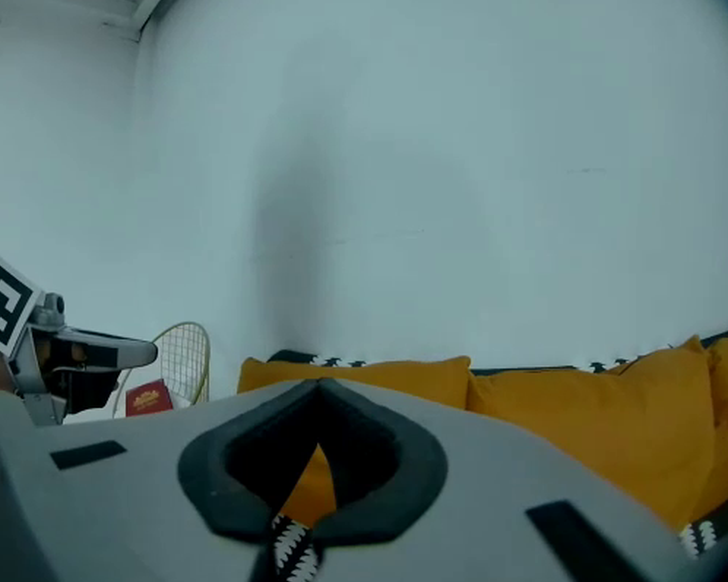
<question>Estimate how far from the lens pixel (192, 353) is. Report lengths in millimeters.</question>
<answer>735 mm</answer>
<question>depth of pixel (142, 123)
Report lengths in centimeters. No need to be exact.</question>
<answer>65 cm</answer>
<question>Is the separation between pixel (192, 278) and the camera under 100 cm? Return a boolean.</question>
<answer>true</answer>
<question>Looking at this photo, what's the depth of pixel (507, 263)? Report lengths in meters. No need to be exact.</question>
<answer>0.40 m</answer>
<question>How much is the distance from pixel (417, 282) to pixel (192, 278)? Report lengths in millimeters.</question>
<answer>818 mm</answer>
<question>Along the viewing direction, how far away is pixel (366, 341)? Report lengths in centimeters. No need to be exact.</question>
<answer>54 cm</answer>
